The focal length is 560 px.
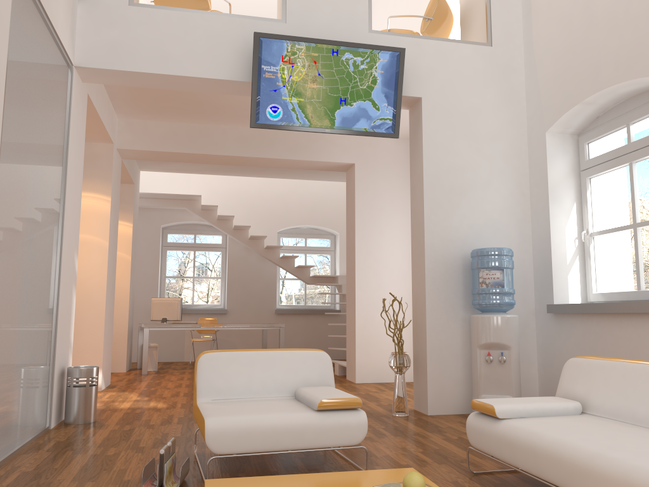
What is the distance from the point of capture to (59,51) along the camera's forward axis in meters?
4.40

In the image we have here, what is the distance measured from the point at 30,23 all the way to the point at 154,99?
292 cm

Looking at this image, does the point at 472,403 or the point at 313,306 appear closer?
the point at 472,403

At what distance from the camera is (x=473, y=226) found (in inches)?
212

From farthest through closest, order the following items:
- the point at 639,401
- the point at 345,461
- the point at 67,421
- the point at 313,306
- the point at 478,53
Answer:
the point at 313,306 > the point at 478,53 > the point at 67,421 > the point at 345,461 > the point at 639,401

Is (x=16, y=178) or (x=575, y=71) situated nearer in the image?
(x=16, y=178)

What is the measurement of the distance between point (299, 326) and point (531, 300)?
21.4 ft

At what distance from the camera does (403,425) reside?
461cm

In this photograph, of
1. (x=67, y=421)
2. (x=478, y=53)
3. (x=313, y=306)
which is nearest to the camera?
(x=67, y=421)

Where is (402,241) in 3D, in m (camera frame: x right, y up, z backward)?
(1.09, 0.02, -7.83)

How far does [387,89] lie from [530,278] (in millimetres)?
2283

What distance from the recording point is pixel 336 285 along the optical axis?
1020cm

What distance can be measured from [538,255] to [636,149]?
1.28 m

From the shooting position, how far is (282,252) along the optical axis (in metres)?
11.8

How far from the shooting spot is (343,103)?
5130 mm

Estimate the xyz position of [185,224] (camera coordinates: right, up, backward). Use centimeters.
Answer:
(-283, 39, -1143)

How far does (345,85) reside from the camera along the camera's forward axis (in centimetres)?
511

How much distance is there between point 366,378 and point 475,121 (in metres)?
3.70

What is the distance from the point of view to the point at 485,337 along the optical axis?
192 inches

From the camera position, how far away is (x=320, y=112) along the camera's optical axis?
5.10 meters

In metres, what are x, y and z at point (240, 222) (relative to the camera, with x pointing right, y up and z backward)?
(-1.69, 0.42, -11.34)

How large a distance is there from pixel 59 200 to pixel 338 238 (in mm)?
7664

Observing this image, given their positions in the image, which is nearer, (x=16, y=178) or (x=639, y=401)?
(x=639, y=401)
